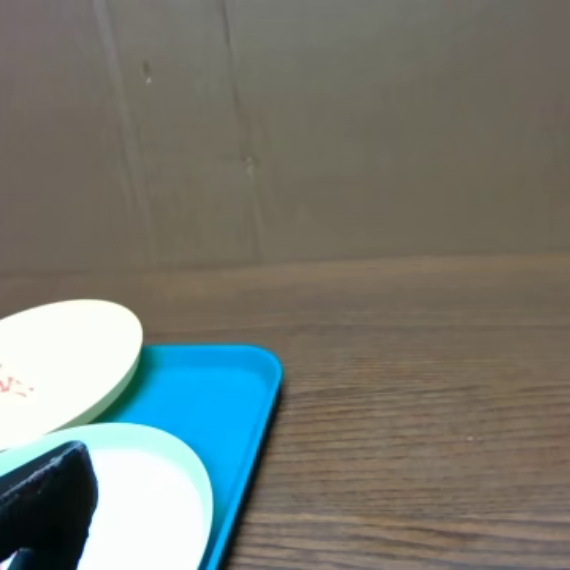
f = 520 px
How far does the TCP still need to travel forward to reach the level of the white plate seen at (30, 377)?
293 millimeters.
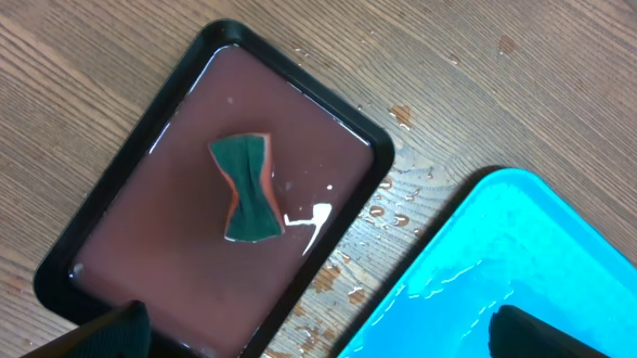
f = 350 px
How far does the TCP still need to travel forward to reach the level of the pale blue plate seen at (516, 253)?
233 millimeters.
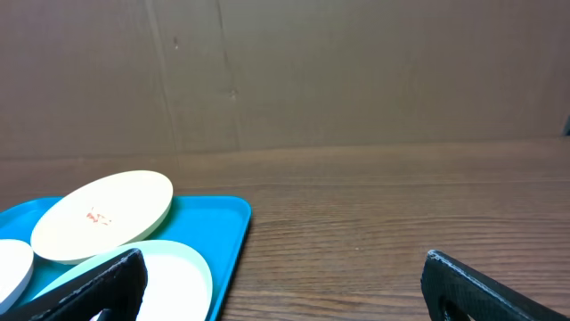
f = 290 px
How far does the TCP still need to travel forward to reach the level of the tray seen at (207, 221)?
273 millimeters.
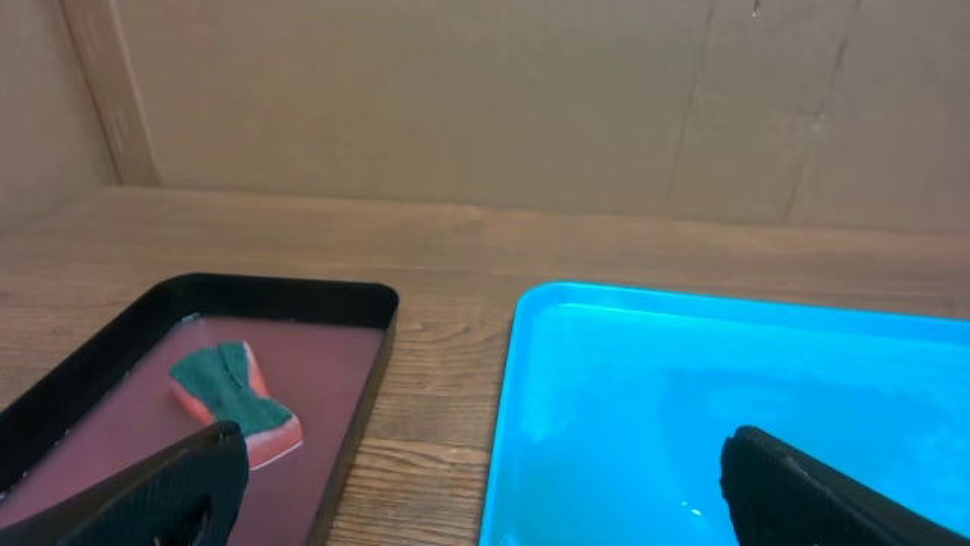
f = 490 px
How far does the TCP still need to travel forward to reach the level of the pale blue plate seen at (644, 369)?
226 millimeters.
